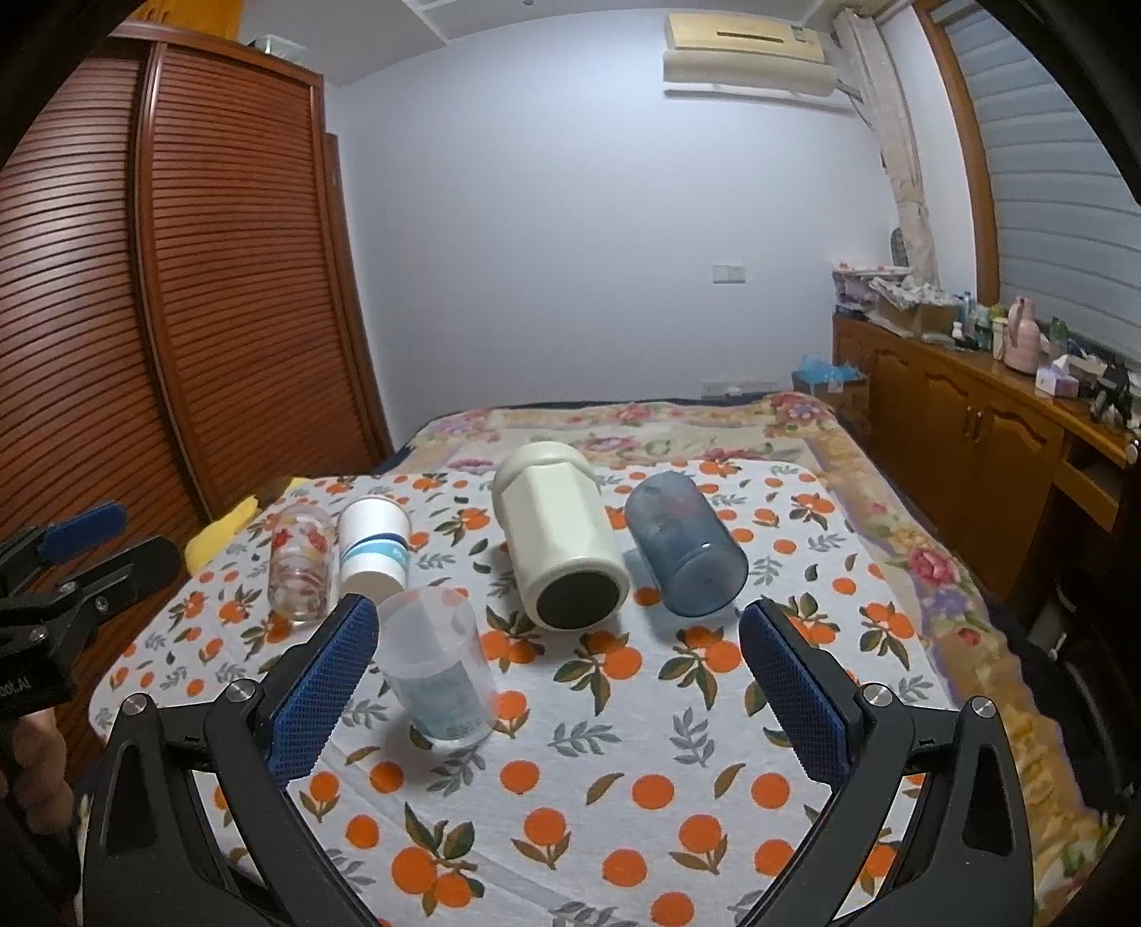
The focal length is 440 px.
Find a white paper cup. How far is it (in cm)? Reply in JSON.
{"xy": [374, 529], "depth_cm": 32.4}
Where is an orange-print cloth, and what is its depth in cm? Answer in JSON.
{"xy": [635, 786], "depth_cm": 17.9}
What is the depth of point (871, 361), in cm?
155.9
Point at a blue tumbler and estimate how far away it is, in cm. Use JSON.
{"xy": [699, 567], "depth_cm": 25.9}
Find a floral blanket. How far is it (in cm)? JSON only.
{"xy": [782, 426], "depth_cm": 118.6}
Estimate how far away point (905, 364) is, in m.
1.29
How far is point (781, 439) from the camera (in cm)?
112.1
